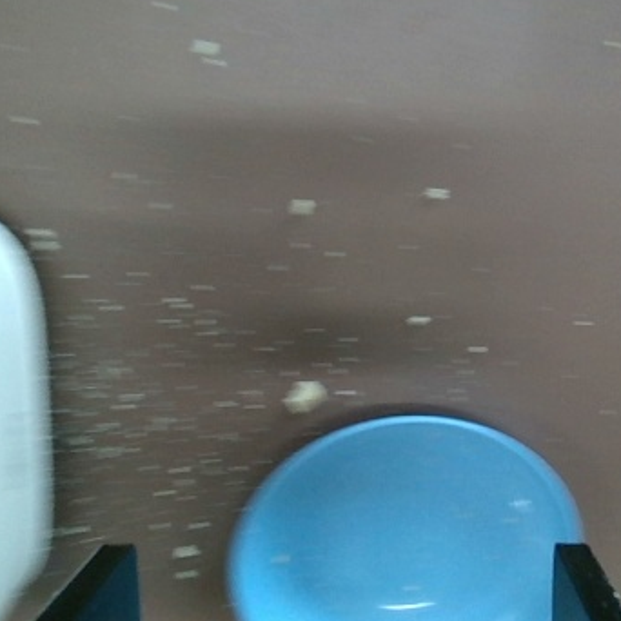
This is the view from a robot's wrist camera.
find the forward offset of the blue plate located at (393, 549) from the fingertips along the approach axis
=> Approx. 24.5 cm.
Is the blue plate left or right of the gripper, and by how much?
=> From here, 1.0 cm right.
